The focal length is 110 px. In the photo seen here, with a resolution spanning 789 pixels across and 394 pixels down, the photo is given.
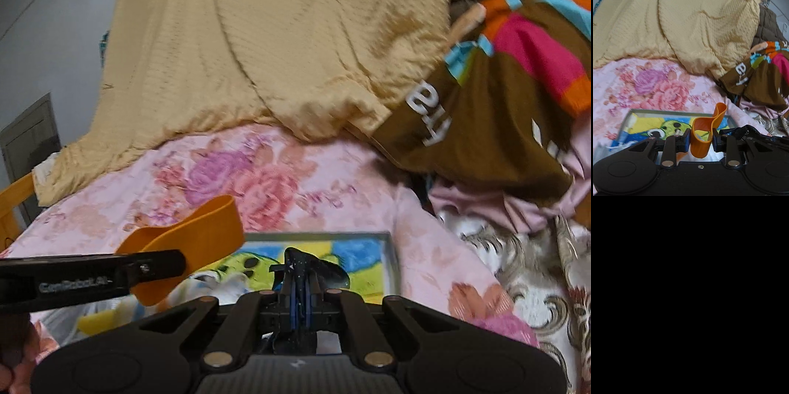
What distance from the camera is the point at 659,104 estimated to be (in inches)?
15.69

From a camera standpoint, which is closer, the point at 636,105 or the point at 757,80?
the point at 636,105

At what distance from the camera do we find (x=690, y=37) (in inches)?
23.27

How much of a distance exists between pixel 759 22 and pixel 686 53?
0.488 m

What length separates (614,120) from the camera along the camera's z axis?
10.91 inches

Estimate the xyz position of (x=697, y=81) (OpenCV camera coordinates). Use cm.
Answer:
(3.0, -7.2, 50.1)

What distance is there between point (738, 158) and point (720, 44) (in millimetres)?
663

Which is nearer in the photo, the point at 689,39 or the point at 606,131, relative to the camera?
the point at 606,131

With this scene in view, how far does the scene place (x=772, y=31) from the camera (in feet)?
1.522

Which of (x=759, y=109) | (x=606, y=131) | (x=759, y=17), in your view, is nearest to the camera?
(x=606, y=131)

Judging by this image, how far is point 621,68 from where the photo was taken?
1.297 ft

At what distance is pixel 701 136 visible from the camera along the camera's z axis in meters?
0.321

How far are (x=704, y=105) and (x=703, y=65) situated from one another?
170 millimetres

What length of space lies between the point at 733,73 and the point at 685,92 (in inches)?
8.86

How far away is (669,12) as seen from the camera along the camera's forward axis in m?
0.548

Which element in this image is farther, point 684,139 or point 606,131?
point 606,131

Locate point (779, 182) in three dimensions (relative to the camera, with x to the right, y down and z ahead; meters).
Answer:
(0.043, 0.042, 0.030)

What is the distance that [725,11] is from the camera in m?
0.582

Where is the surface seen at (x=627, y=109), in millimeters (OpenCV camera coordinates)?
(-215, 35, 333)

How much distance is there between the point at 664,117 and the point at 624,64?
0.978ft

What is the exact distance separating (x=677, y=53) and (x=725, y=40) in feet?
0.982

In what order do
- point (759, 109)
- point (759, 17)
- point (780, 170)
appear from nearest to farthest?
point (780, 170), point (759, 109), point (759, 17)

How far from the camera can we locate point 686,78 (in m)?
0.489
